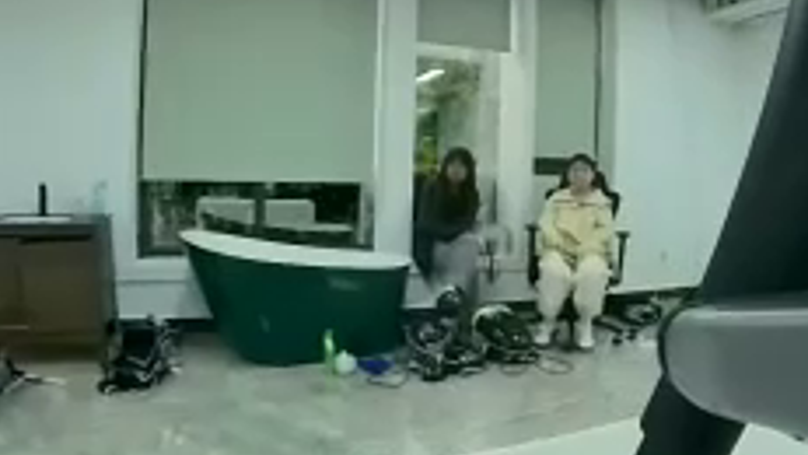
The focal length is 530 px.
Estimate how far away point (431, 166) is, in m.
3.520
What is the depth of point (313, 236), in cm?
338.1
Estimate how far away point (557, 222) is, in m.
3.039
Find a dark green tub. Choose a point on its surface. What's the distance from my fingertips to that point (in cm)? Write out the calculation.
Where the fingertips would meet: at (426, 451), depth ≈ 11.0 cm
Dark green tub: at (295, 288), depth ≈ 250.3 cm
Ahead = object depth − fingertip depth = 250.3 − 11.0 = 239.3 cm
Right of the fingertips ≈ -46.3 cm
Down from the fingertips ≈ 33.3 cm
Straight-line distance = √(ahead² + right² + down²) = √(239.3² + (-46.3)² + 33.3²) = 246.0 cm
